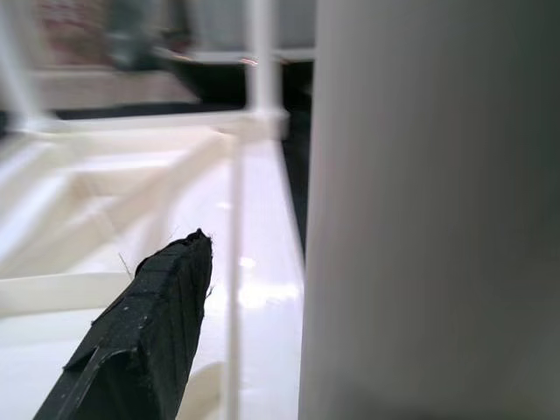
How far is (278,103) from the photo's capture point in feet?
1.709

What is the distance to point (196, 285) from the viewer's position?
0.091 metres

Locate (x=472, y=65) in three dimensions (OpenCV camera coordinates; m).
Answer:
(0.024, -0.018, 0.045)

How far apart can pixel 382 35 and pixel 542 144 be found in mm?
26

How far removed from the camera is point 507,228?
0.167 ft

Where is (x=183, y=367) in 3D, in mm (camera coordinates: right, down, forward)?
(-22, 35, 78)

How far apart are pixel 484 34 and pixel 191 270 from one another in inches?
2.94

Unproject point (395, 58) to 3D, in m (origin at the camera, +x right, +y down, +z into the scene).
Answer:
(0.016, -0.021, 0.050)

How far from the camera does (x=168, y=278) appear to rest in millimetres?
77

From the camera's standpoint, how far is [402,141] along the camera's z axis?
53 mm

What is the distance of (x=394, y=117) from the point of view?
53 mm

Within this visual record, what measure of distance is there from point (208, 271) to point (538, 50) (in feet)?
0.286

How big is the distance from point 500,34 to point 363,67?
19mm

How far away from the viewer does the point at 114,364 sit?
0.059 metres

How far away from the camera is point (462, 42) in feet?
0.145

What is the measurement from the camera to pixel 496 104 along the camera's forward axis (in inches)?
1.78

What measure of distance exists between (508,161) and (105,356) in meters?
0.068
